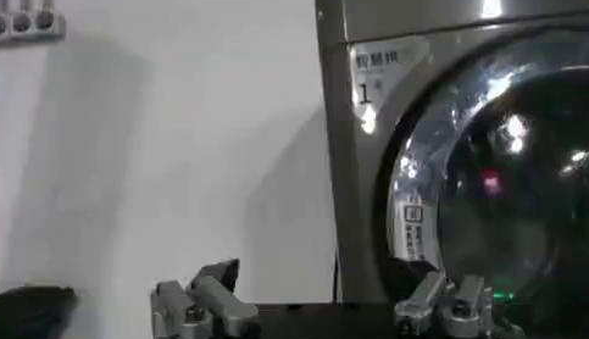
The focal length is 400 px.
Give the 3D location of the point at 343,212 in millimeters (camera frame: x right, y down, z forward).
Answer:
(79, 70, 651)

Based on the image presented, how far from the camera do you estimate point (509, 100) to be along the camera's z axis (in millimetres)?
598

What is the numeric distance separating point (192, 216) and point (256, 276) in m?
0.321

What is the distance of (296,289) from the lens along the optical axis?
139.5cm

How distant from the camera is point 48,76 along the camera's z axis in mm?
1615

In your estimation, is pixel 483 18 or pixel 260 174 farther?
pixel 260 174

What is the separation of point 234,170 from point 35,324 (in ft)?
2.617

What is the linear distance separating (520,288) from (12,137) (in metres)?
1.789

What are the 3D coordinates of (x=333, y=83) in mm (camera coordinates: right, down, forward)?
(64, -142, 668)

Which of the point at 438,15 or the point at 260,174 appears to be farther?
the point at 260,174

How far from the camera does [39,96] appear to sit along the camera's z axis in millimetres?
1606

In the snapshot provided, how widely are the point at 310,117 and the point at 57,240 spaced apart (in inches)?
41.46

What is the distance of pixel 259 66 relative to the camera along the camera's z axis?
151.9 centimetres

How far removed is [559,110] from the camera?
606mm

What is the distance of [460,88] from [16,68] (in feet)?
5.723

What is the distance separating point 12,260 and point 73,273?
0.253 m

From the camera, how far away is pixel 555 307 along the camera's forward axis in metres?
0.606

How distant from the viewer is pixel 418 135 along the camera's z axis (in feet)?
1.932

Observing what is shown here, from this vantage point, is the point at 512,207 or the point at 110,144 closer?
the point at 512,207

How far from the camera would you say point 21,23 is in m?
1.613

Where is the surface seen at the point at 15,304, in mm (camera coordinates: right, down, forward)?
(-870, 420, 1249)
